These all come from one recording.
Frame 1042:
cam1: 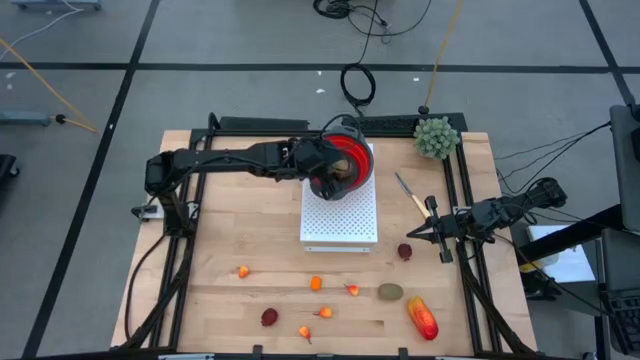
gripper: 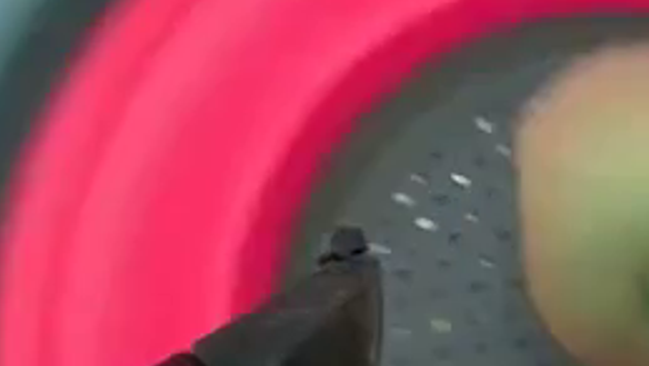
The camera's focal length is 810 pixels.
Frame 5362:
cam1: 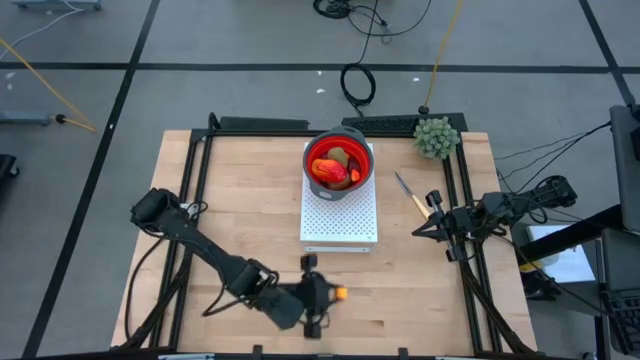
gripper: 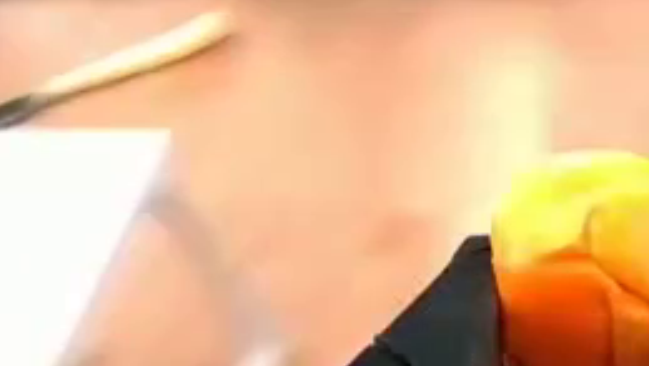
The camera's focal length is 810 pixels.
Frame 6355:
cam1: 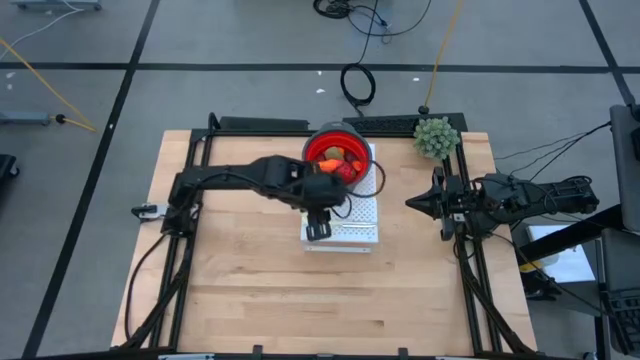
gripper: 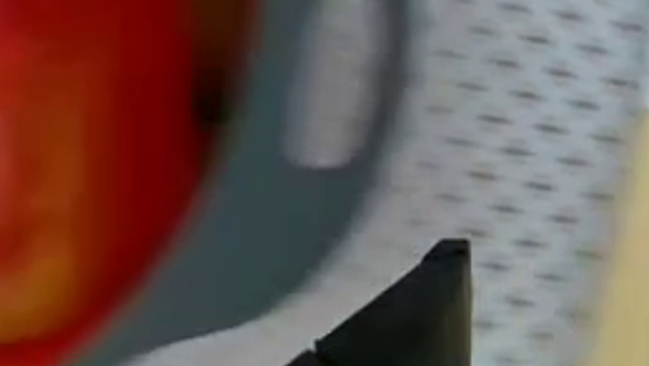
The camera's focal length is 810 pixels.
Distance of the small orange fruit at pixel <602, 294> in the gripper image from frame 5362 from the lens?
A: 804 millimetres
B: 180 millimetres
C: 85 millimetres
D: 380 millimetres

C

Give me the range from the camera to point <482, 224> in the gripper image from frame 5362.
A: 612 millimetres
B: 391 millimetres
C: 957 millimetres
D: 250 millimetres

B

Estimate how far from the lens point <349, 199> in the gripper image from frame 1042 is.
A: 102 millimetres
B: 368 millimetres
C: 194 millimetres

C

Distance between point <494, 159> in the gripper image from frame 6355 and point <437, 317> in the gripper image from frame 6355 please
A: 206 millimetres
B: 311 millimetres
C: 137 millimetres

C

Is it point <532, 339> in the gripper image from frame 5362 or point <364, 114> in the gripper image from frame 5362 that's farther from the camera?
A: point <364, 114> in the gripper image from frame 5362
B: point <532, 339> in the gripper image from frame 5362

A

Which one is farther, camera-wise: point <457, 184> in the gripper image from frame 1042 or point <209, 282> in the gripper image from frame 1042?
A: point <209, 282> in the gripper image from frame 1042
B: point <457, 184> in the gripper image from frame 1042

B

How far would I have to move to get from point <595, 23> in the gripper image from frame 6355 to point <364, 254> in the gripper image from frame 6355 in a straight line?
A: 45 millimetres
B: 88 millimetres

B

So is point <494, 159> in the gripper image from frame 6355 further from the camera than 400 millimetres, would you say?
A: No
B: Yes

A

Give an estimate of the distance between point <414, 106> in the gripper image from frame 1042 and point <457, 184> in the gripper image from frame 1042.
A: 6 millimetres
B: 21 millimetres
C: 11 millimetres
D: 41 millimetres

B

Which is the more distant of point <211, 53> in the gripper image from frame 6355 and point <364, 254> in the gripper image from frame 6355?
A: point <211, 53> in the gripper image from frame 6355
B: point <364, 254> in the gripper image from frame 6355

B

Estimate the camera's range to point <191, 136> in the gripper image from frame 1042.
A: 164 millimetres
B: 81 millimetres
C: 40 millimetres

A

